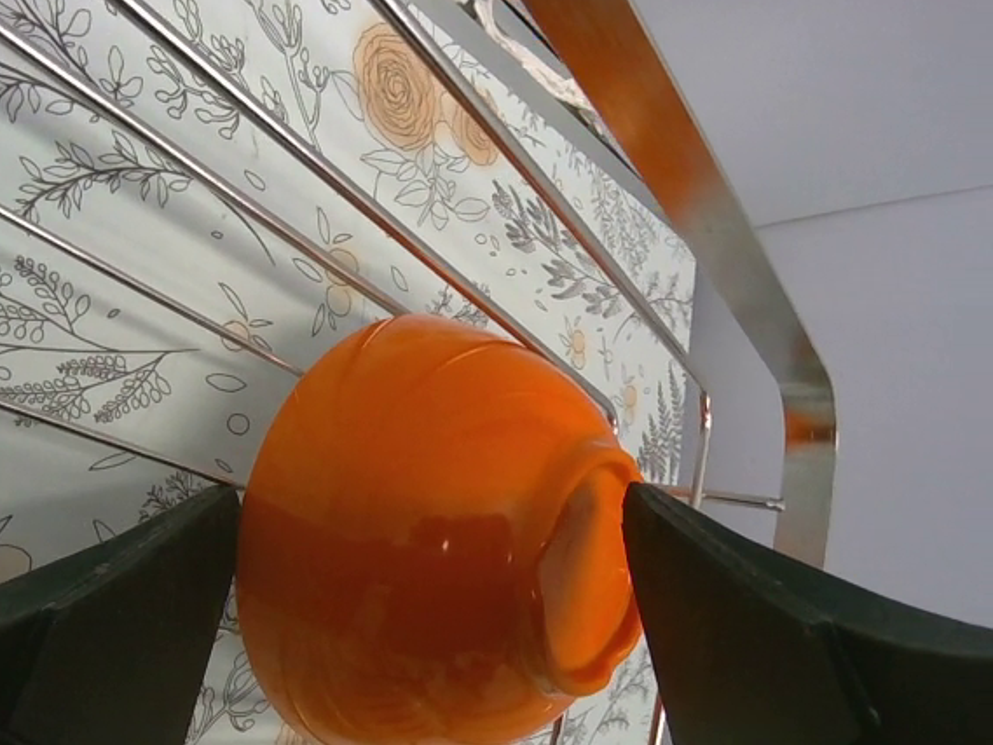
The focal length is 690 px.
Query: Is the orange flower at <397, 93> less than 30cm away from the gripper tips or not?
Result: Yes
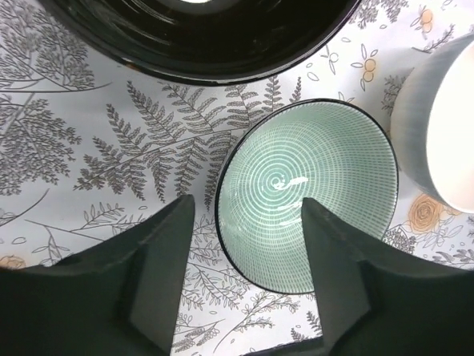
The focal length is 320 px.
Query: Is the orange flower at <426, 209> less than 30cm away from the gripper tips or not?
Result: Yes
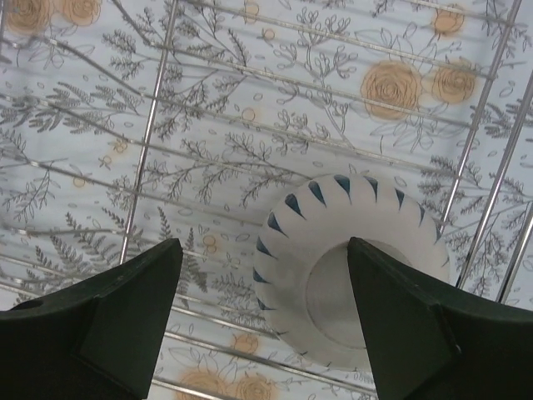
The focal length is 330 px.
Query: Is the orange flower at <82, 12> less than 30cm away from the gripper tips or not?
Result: Yes
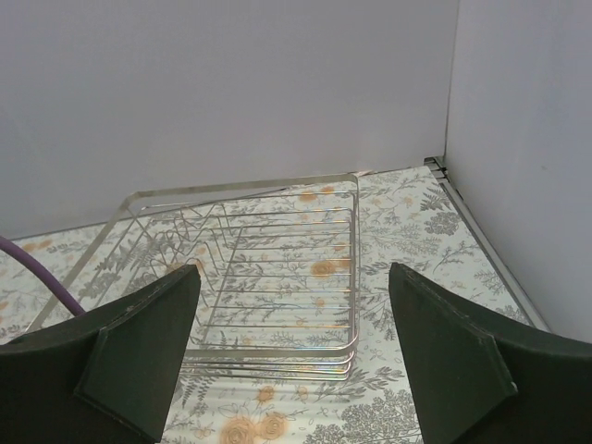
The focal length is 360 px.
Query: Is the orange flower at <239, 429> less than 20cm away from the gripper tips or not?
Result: No
